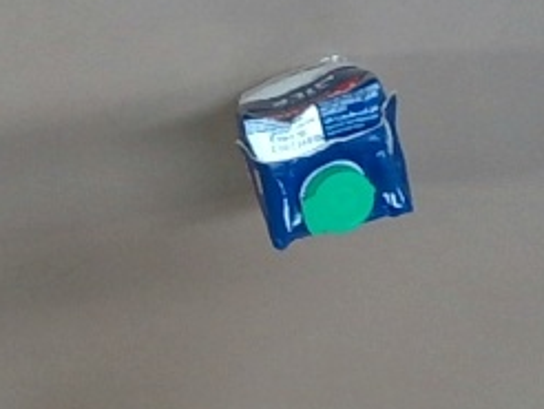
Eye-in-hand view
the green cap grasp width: 3.4 cm
